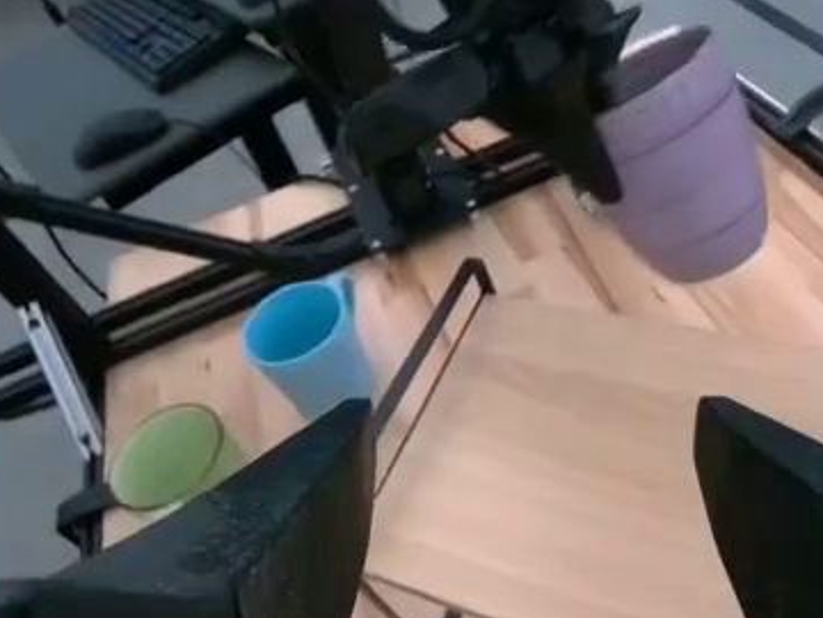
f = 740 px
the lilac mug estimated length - 12.3 cm.
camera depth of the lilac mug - 32.8 cm.
